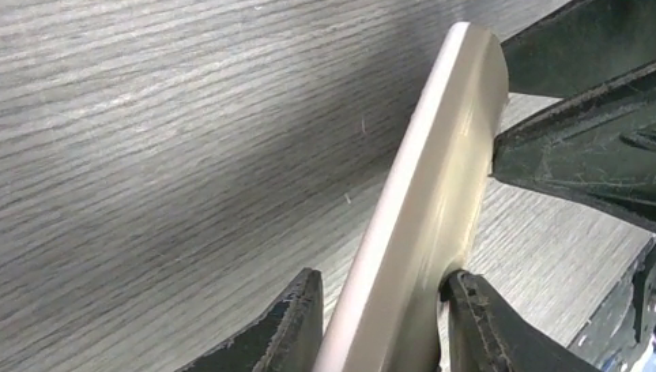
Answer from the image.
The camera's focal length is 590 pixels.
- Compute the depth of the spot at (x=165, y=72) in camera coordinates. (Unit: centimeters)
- approximately 13.4 centimeters
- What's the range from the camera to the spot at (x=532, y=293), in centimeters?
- approximately 29.1 centimeters
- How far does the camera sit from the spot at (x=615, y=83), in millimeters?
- approximately 143 millimeters
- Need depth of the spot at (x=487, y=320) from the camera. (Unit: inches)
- approximately 4.0 inches
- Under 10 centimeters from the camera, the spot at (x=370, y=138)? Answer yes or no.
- no
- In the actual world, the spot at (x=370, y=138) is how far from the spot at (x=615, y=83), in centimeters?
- approximately 7.3 centimeters
